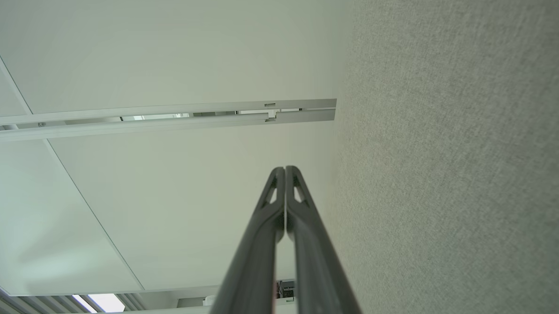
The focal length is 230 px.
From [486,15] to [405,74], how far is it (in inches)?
3.02

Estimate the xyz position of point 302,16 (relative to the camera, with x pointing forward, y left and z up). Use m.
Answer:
(0.620, -0.064, 0.381)

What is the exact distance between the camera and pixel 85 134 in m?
0.76

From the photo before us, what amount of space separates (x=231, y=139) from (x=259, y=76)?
240mm

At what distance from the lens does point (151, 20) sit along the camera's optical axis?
23.79 inches

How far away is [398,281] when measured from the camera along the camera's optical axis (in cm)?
23.4

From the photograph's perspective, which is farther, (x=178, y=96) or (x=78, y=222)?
(x=78, y=222)

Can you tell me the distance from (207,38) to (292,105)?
321 mm

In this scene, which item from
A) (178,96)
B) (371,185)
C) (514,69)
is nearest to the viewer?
(514,69)

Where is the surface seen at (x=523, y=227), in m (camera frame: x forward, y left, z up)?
(0.118, -0.129, -0.037)

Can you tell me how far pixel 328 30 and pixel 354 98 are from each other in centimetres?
42.0

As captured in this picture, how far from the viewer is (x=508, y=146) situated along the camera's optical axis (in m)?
0.12

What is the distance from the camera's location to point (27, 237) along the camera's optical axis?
0.95m

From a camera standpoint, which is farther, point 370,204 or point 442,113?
point 370,204

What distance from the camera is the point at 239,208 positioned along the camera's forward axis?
1.00m

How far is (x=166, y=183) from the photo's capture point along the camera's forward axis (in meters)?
0.89

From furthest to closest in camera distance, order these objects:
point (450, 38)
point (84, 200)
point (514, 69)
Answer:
point (84, 200) → point (450, 38) → point (514, 69)

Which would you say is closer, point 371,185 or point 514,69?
point 514,69

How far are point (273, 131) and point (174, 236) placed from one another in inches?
27.14

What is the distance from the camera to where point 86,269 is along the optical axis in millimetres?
1104

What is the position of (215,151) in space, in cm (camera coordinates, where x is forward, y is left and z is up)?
(83.5, 23.0, 1.8)

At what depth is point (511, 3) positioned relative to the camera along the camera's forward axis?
11.2 cm

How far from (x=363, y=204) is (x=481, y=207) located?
168mm
